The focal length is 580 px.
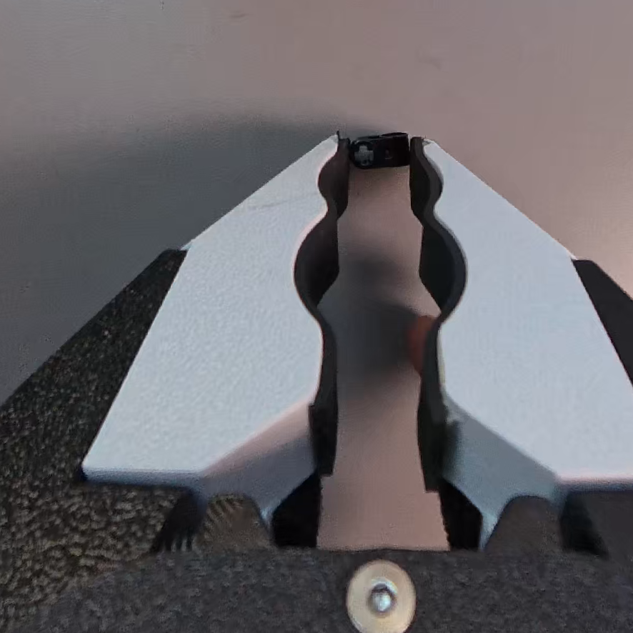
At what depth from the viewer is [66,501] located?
0.228 feet

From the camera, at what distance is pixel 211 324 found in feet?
0.282

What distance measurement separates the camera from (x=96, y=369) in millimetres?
82

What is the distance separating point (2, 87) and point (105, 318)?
4.00 inches

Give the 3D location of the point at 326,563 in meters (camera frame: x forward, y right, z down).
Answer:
(0.058, 0.002, 0.021)

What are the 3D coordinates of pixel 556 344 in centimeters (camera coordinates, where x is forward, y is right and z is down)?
(7.8, 3.3, 0.4)

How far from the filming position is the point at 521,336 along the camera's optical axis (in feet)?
0.260

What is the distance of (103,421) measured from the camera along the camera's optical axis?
76 millimetres

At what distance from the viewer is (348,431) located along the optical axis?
16.3 centimetres

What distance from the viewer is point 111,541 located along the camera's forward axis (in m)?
0.066

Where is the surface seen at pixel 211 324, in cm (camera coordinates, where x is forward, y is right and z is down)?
(8.6, -1.4, 0.0)

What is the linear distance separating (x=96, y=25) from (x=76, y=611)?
141 mm

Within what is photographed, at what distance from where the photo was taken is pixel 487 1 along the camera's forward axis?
0.140m

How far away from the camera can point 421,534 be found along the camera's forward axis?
0.546ft
